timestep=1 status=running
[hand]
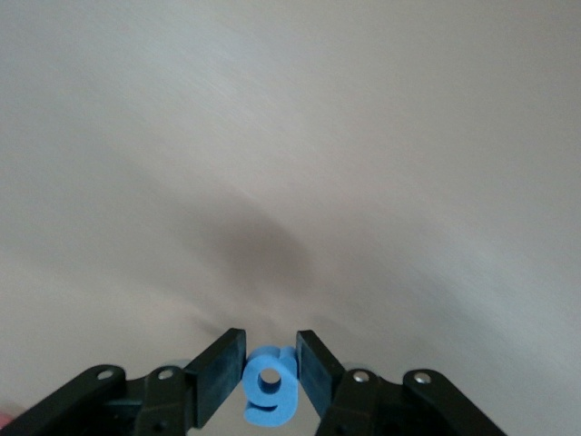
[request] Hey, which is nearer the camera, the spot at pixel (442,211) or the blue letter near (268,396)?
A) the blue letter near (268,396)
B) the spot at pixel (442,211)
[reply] A)
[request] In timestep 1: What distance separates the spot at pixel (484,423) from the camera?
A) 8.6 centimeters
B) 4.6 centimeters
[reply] A)
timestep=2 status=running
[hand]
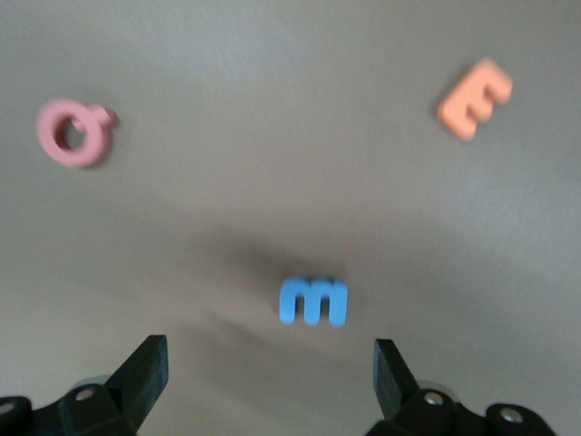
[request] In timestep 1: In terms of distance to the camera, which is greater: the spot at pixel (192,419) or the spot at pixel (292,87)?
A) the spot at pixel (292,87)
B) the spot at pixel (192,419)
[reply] A)
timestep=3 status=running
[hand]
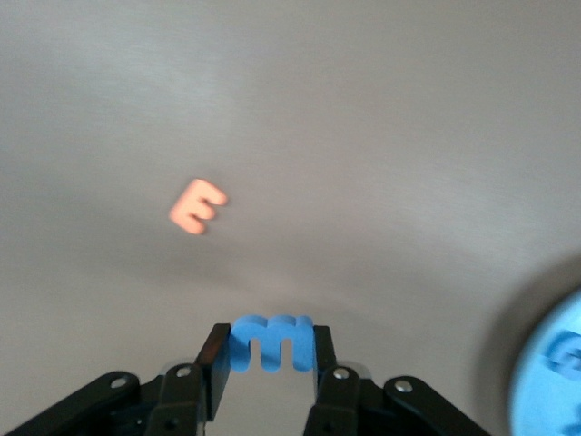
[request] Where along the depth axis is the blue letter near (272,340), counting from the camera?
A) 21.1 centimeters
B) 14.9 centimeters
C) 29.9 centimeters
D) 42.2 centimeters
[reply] B)
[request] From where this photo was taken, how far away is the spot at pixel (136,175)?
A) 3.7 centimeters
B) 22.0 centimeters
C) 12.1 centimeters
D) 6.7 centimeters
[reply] B)
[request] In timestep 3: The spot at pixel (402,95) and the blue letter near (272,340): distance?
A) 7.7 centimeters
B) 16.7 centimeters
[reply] B)
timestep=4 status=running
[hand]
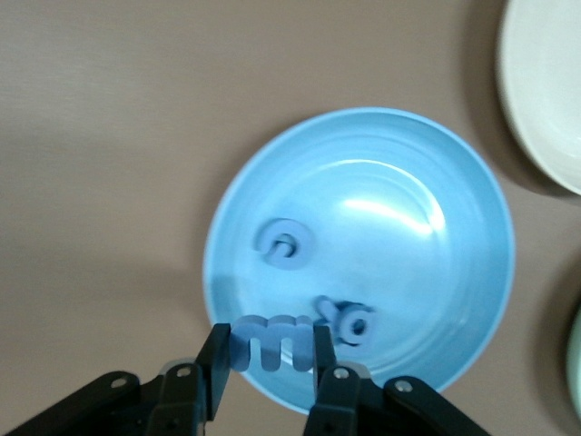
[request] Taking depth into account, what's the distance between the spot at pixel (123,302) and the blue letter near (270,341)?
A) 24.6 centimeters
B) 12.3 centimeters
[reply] B)
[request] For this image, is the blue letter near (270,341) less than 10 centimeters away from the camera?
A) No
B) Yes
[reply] A)
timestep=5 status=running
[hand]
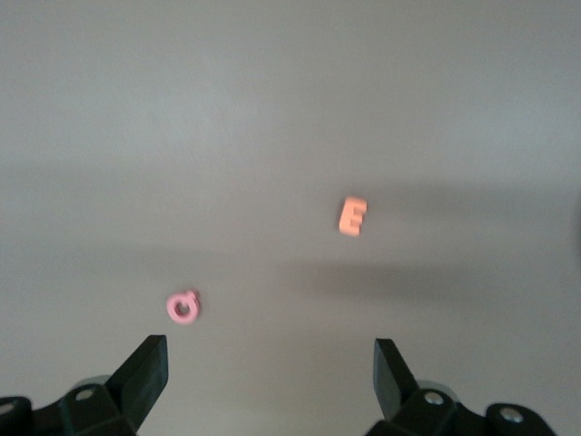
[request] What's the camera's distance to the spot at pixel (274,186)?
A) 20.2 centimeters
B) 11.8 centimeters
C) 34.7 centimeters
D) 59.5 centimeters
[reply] C)
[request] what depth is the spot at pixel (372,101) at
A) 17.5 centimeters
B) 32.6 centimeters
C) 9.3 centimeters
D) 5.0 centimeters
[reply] B)
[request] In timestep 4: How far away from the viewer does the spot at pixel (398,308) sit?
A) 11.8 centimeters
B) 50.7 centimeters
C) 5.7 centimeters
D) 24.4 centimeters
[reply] D)
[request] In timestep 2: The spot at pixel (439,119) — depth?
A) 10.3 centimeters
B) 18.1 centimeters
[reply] B)
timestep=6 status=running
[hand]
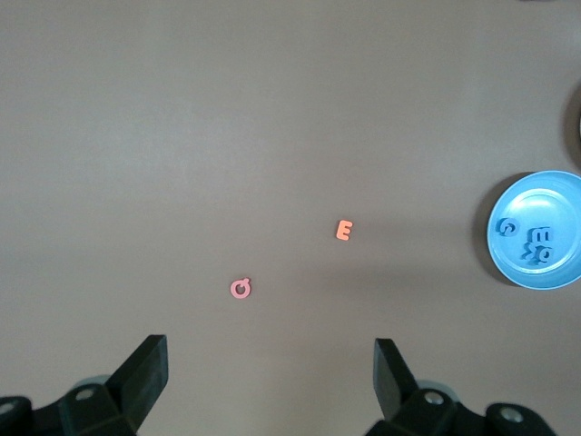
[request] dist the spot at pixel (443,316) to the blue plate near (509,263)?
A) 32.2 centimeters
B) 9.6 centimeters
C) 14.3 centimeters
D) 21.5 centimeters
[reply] C)
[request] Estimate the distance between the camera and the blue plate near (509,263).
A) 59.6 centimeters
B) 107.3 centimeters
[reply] A)
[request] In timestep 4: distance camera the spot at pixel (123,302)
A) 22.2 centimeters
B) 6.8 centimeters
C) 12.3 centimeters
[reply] A)
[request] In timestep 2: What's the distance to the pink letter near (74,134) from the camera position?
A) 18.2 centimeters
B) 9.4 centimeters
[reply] A)
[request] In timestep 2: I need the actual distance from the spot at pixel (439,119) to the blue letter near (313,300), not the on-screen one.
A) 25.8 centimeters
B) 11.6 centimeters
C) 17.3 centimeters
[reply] B)
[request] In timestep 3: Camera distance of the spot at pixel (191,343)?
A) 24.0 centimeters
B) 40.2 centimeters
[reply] A)
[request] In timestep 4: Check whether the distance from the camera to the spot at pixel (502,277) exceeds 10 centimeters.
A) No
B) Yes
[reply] B)
